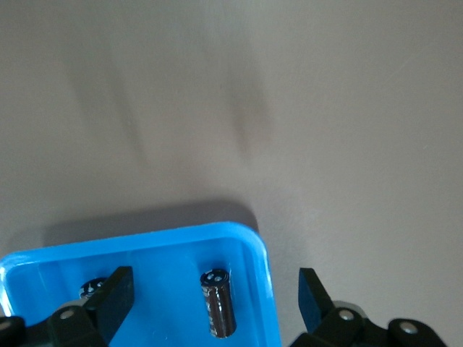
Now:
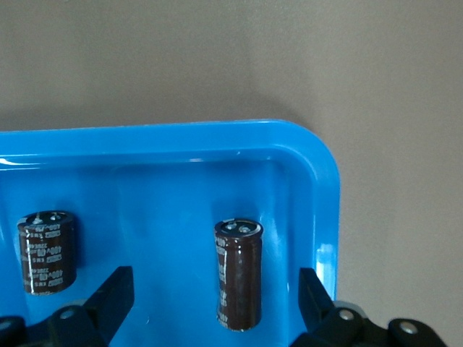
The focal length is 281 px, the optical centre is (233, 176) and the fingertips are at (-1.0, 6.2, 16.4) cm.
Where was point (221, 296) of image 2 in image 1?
[209, 319]
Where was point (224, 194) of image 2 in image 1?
[204, 255]
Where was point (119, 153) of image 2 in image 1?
[135, 249]
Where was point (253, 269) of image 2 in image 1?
[226, 301]
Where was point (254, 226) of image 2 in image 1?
[223, 275]
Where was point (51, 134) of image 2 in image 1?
[89, 243]
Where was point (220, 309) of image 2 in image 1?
[210, 327]
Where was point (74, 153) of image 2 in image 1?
[108, 253]
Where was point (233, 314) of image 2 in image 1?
[218, 329]
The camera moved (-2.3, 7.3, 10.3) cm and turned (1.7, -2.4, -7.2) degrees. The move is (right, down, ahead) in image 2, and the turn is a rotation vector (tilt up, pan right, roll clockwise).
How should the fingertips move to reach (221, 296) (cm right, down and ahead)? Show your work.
Match in image 1: (209, 319)
Lens distortion: small
Without the rotation = (209, 319) rotated by (-1.7, 2.4, 7.2) degrees = (202, 326)
Disparity in y = 326 − 296 = 30 px
Pixels from centre = 326 − 176 = 150 px
Depth = (focal length × move down − pixels from centre × move ahead) / disparity = (281 × 7.3 − 150 × 10.3) / 30 = (2051.3 − 1545) / 30 = 506.3 / 30 = 16.9 cm
Right of the camera = (x − centre x) × depth / focal length = (221 − 233) × 16.9 / 281 = -0.7 cm
Down from the camera = (y − centre y) × depth / focal length = (296 − 176) × 16.9 / 281 = 7.2 cm
From the fingertips = (right, down, depth) − fingertips = (-0.7, 7.2, 16.9) − (-1.0, 6.2, 16.4) = (0.3, 1.0, 0.5) cm
If I closed now, would that point be between the fingertips? maybe
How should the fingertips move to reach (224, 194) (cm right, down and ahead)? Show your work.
Match in image 1: (204, 255)
Lens distortion: small
Without the rotation = (204, 255) rotated by (-1.7, 2.4, 7.2) degrees = (205, 260)
Disparity in y = 260 − 194 = 66 px
Pixels from centre = 260 − 176 = 84 px
Depth = (focal length × move down − pixels from centre × move ahead) / disparity = (281 × 7.3 − 84 × 10.3) / 66 = (2051.3 − 865.2) / 66 = 1186.1 / 66 = 18.0 cm
Right of the camera = (x − centre x) × depth / focal length = (224 − 233) × 18.0 / 281 = -0.6 cm
Down from the camera = (y − centre y) × depth / focal length = (194 − 176) × 18.0 / 281 = 1.2 cm
From the fingertips = (right, down, depth) − fingertips = (-0.6, 1.2, 18.0) − (-1.0, 6.2, 16.4) = (0.4, -5.0, 1.6) cm
If I closed now, would that point be between the fingertips? no
